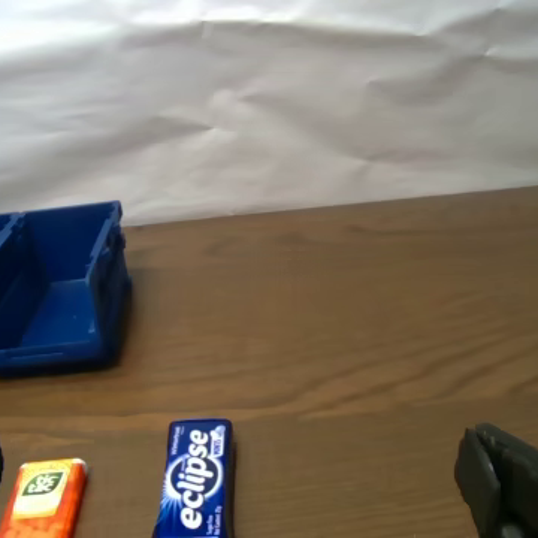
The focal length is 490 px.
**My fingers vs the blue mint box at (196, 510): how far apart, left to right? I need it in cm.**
2.1 centimeters to the left.

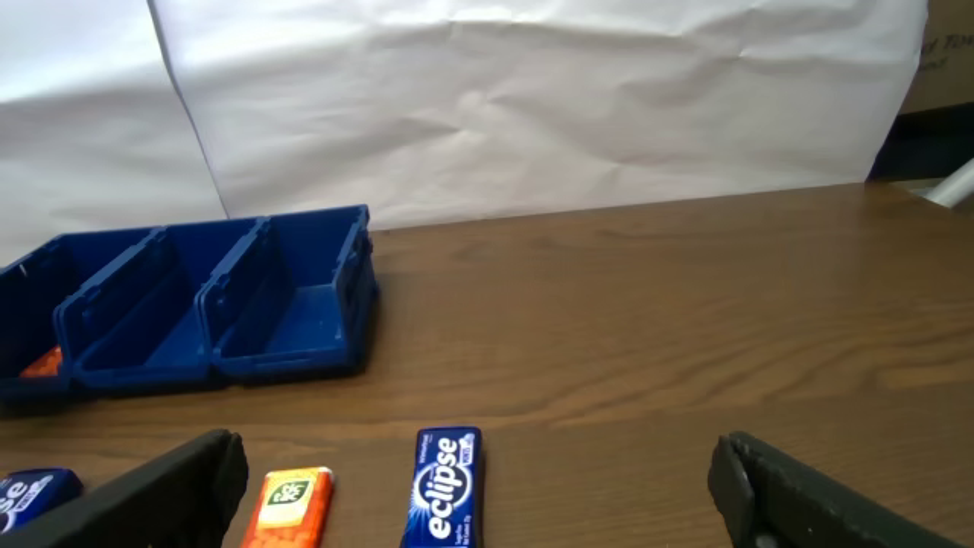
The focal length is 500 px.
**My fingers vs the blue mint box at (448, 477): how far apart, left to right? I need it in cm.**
2.2 centimeters to the left.

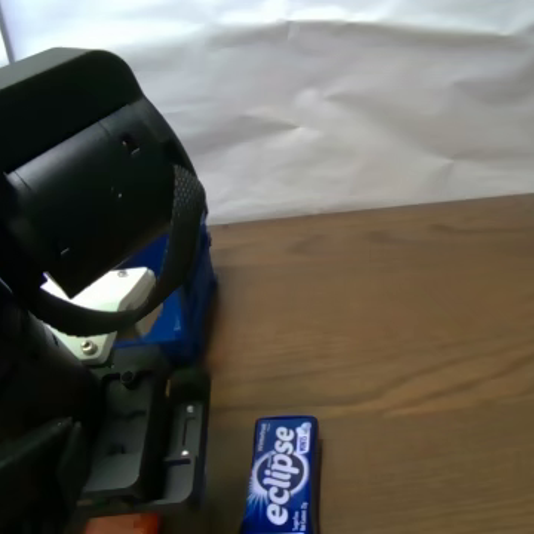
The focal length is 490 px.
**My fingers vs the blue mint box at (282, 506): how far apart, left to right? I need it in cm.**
2.1 centimeters to the left.

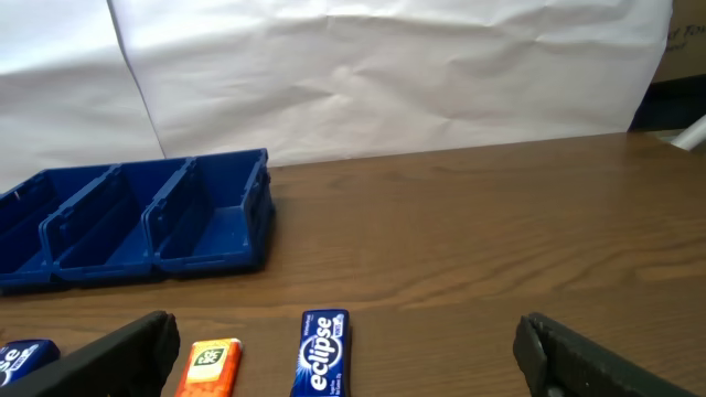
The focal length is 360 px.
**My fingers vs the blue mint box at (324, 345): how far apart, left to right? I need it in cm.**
2.2 centimeters to the left.

